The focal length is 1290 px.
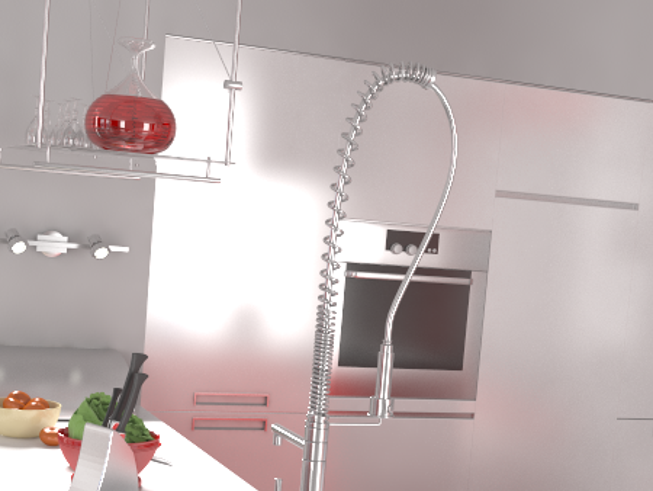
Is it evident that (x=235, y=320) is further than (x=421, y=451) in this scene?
No

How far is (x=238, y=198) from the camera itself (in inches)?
163

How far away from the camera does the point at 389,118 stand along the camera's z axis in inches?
170

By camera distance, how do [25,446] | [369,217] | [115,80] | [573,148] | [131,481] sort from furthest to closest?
[573,148], [369,217], [115,80], [25,446], [131,481]

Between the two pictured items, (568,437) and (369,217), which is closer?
(369,217)

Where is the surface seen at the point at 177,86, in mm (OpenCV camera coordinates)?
(-460, -490, 4050)

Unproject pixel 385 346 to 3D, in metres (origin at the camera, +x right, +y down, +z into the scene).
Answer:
(0.10, 0.17, 2.21)

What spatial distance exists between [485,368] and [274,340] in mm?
794

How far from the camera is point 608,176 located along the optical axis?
4645 millimetres

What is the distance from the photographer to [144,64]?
3813 mm

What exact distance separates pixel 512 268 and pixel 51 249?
161 cm

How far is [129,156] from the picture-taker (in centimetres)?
304

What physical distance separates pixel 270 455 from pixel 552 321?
3.74 ft

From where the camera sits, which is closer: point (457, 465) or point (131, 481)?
point (131, 481)

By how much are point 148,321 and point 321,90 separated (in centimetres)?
93

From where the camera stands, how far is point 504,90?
447 cm

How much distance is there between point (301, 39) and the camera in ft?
13.7

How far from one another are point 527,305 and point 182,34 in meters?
1.53

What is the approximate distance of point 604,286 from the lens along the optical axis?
467cm

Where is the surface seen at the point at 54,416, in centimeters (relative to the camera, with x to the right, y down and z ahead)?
(-71, 45, 338)

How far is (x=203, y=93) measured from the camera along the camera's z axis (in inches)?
161

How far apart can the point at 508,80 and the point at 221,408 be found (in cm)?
150

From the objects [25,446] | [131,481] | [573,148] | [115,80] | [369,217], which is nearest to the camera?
[131,481]
